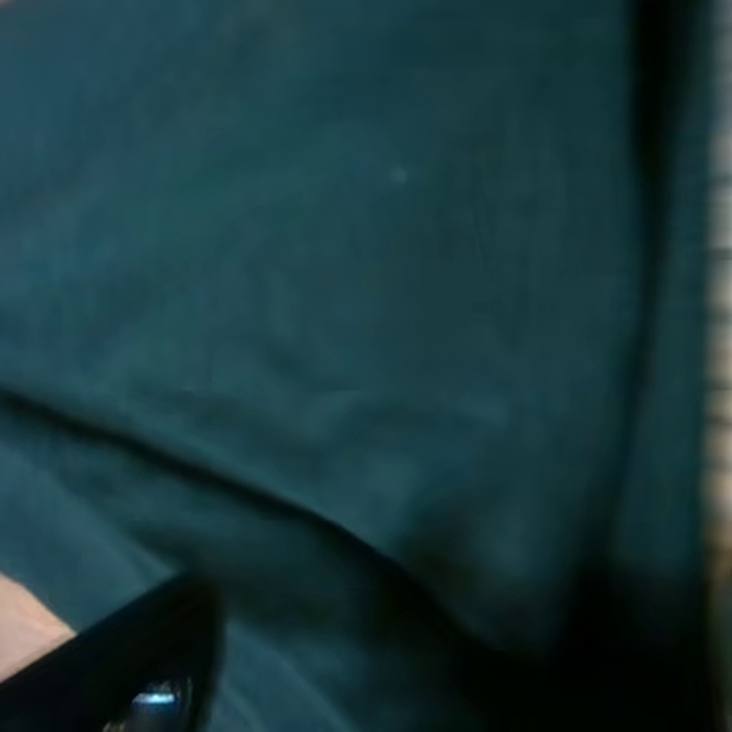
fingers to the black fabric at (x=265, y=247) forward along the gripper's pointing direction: 6.6 cm
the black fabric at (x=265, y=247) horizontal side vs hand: Left
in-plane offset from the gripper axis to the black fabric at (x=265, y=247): 4.3 cm to the left and 3.5 cm up
